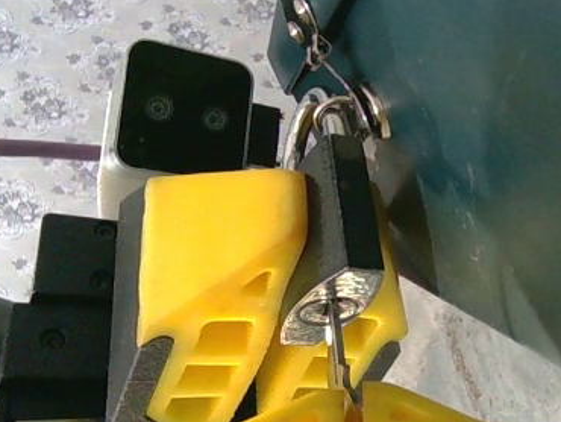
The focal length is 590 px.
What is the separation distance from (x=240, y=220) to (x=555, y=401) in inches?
7.34

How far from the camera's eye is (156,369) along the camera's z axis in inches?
4.66

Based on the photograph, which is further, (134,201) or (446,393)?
(446,393)

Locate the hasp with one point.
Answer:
(310,34)

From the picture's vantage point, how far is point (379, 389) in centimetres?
8.8

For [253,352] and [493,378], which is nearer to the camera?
[253,352]

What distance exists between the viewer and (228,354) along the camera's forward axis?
0.121 m

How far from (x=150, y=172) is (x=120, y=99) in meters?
0.024

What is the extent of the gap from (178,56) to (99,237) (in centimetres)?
6.4

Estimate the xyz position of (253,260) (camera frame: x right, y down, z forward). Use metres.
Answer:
(-0.004, 0.009, 0.105)

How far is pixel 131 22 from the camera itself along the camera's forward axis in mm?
682

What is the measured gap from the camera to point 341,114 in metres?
0.111

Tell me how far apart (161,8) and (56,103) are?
0.517 ft

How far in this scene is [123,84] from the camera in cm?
18.9

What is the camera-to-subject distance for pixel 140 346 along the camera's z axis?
11.2 cm

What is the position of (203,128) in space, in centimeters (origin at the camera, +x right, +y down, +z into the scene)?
(-2.5, -2.7, 19.8)

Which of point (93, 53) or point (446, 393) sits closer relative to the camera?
point (446, 393)

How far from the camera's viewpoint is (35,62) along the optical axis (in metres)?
0.674

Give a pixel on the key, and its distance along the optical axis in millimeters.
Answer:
(337, 352), 109 millimeters
